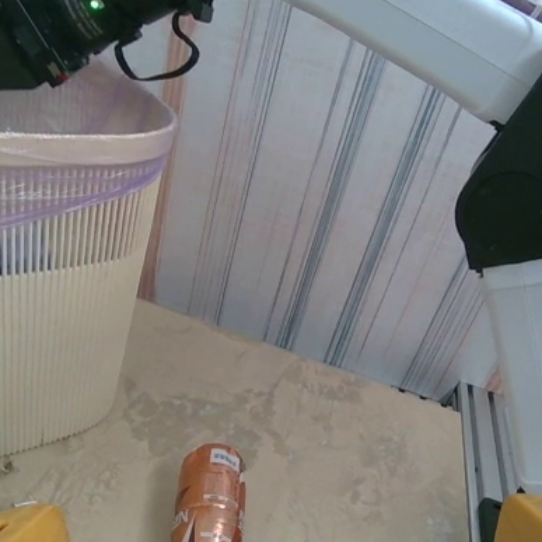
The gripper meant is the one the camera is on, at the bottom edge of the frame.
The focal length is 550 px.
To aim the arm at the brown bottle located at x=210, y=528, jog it 5.1 cm to the left and 25.4 cm down.
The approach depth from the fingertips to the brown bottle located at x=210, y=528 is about 23.8 cm.
